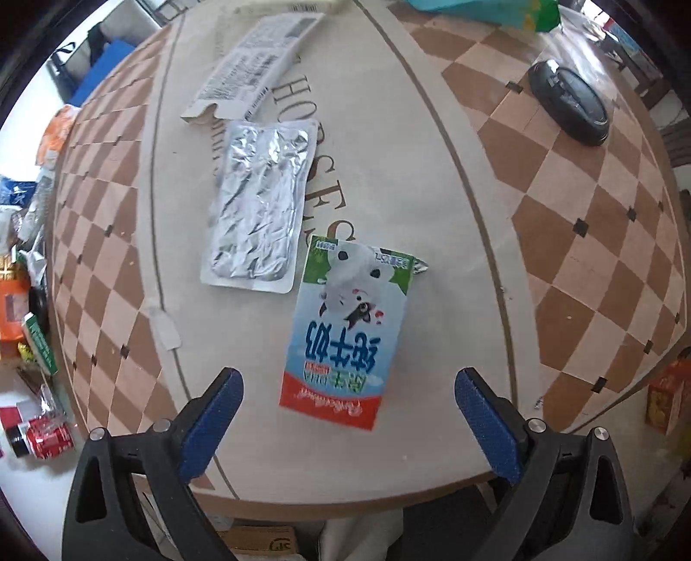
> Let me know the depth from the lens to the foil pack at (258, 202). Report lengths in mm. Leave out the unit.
171
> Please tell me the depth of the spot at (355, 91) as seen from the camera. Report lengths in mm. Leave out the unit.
161
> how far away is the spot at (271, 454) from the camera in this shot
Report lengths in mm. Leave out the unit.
168
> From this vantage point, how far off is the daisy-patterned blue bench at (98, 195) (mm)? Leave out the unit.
not visible
